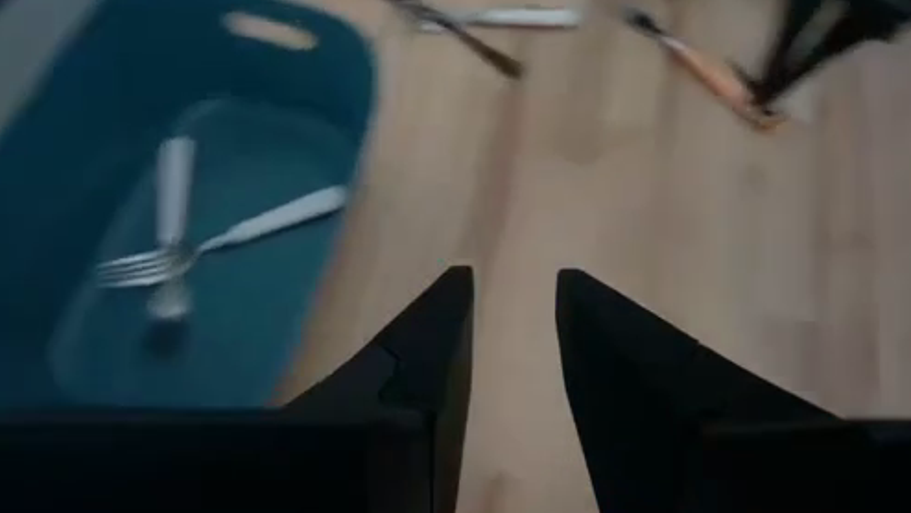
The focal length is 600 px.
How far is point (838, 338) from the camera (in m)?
0.45
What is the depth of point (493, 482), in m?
0.38
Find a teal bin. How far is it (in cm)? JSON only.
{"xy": [10, 336], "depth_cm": 34.5}
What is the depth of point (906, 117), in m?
0.55
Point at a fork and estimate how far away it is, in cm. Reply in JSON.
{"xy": [144, 268], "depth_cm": 41.0}
